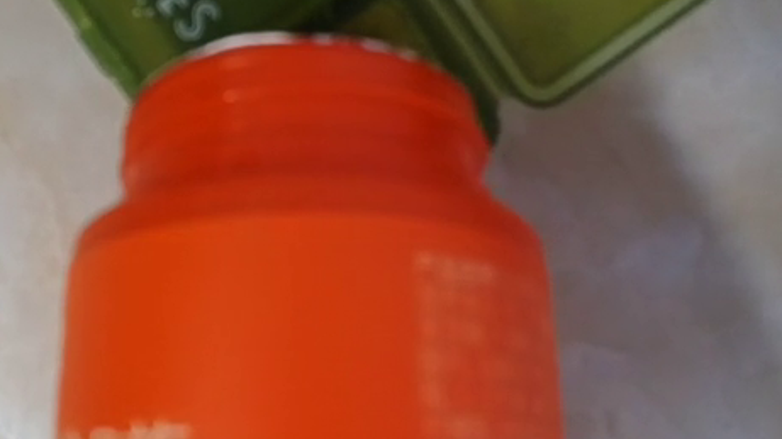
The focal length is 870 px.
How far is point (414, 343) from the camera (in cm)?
6.6
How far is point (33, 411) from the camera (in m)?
0.142
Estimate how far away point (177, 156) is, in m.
0.079
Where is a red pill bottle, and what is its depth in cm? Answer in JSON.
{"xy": [311, 333], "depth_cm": 6.5}
